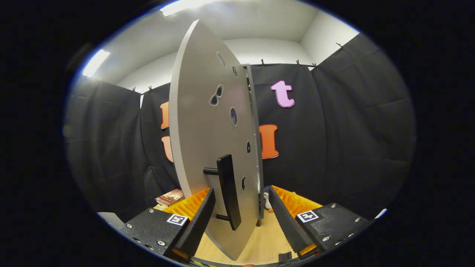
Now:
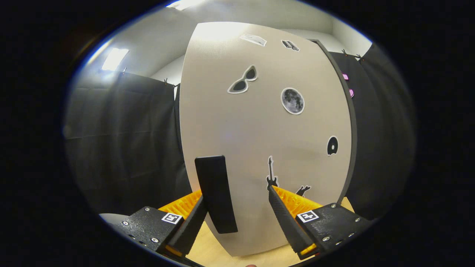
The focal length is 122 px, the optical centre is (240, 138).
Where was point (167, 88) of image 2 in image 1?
[134, 97]
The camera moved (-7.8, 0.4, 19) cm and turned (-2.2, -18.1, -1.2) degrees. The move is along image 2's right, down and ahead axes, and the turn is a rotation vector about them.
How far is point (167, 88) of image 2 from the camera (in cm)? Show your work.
In image 1: (134, 97)
Lens distortion: too large to triangulate
Depth ≈ 96.5 cm
